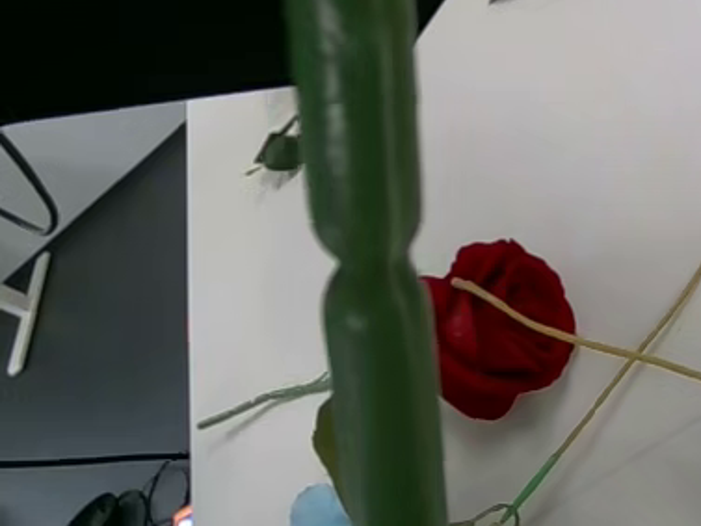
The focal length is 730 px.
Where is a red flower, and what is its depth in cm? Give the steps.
Location: (484, 361)
Opposite edges: (489, 245), (515, 399)
Span in pixels = sqrt((515 - 489)^2 + (399 - 245)^2) = 156 px
Physical span ≈ 8.3 cm
Distance from the camera = focal length * physical span / span in pixels = 730 * 8.3 / 156 = 38.8 cm
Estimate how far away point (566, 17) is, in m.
0.548
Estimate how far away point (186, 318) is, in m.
2.204
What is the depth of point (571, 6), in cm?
55.0
